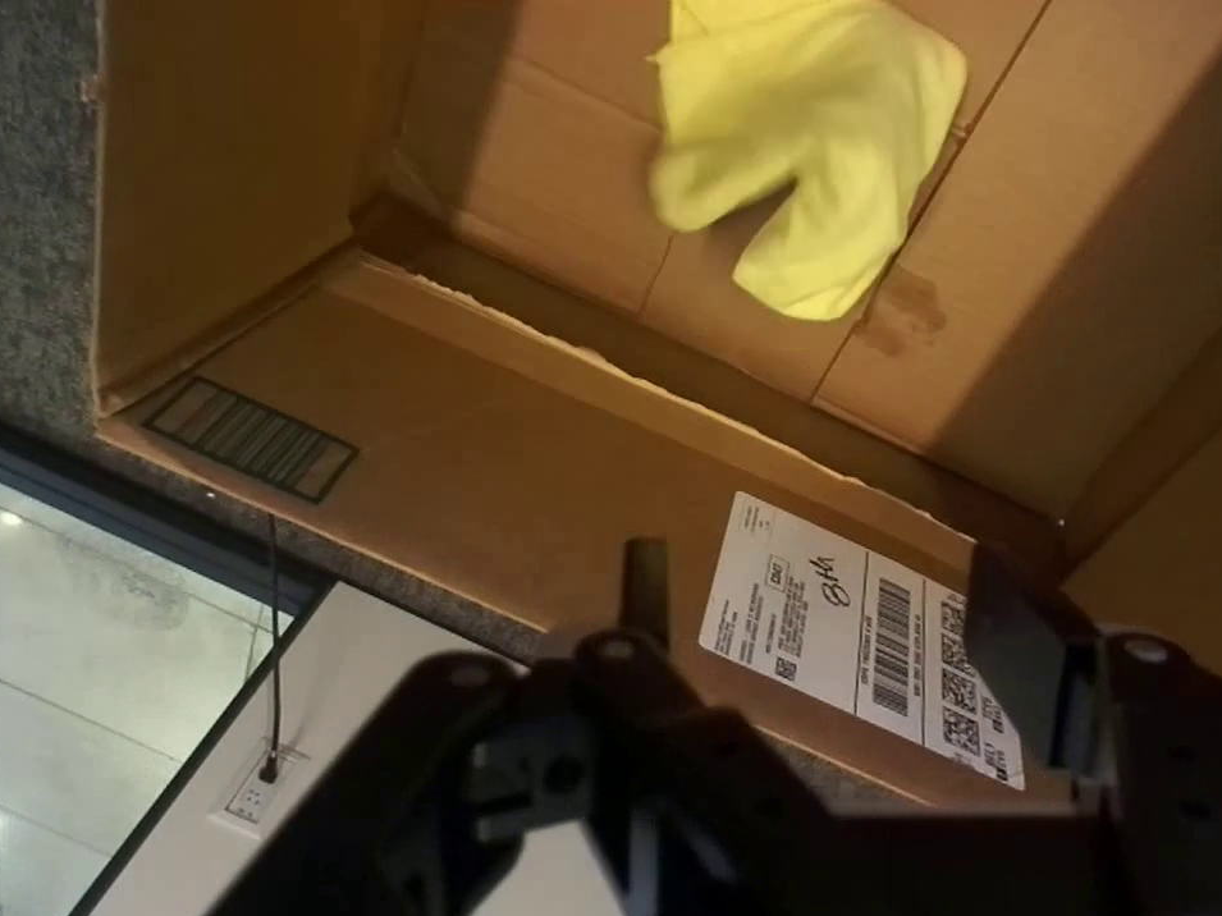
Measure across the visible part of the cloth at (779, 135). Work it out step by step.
Physical size ~ 14.4 cm
Opposite edges: (659, 86), (917, 192)
Apparent size = sqrt((917 - 659)**2 + (192 - 86)**2) = 279 px
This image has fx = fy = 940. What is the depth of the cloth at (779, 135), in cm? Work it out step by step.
Depth = focal length * physical size / apparent size = 940 * 14.4 / 279 = 48.5 cm
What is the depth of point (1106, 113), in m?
0.462
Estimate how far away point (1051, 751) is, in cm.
13.6
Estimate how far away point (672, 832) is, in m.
0.097
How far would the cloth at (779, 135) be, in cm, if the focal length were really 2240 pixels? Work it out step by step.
Depth = focal length * physical size / apparent size = 2240 * 14.4 / 279 = 115.6 cm
